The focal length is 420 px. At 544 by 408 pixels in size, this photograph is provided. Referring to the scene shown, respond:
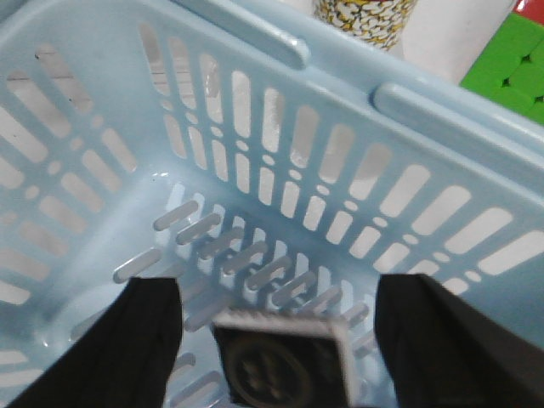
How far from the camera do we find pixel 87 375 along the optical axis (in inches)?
2.94

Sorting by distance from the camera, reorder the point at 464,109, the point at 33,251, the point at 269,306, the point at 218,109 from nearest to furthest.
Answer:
the point at 464,109 < the point at 218,109 < the point at 33,251 < the point at 269,306

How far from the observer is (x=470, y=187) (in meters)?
0.178

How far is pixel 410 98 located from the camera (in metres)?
0.163

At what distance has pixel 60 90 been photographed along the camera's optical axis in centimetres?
22.6

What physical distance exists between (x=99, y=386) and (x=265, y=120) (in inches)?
6.63

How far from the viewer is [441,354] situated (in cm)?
8.2

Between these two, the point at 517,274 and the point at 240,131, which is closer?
the point at 517,274

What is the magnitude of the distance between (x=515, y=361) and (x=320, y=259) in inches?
9.74

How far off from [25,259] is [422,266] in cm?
24.6

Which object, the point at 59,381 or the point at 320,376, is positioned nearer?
the point at 59,381

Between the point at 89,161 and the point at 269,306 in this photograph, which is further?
the point at 269,306

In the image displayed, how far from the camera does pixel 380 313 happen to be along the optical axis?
10.8cm

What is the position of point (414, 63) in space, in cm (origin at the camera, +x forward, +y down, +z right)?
(39.7, -12.3, 13.7)

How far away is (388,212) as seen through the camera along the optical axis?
0.749 feet

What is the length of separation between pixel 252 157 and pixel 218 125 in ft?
0.095

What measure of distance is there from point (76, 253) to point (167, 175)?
0.292ft

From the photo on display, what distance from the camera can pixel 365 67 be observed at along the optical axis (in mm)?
169

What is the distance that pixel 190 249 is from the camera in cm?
32.2

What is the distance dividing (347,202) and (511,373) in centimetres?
17.7

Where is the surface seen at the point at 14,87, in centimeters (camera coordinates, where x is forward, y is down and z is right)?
(20.2, -5.1, -12.2)

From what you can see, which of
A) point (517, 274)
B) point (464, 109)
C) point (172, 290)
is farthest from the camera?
point (517, 274)

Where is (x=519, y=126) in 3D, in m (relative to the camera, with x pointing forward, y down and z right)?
(0.156, -0.025, 0.092)
